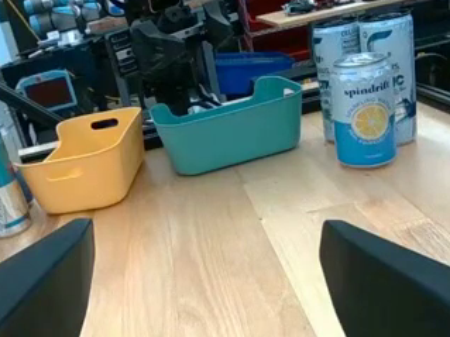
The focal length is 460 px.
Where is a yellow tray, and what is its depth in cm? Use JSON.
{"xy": [82, 181], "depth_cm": 56.4}
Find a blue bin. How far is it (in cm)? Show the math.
Position in the image: (216, 138)
Opposite edges: (164, 143), (300, 107)
Apparent size = √((300 - 164)² + (143 - 107)²) = 141 px
Actual size ≈ 18.5 cm
Distance from the camera = focal length · actual size / apparent size = 460 · 18.5 / 141 = 60.4 cm
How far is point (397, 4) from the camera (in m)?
2.733
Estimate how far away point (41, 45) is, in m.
2.962
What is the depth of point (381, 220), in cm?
42.2
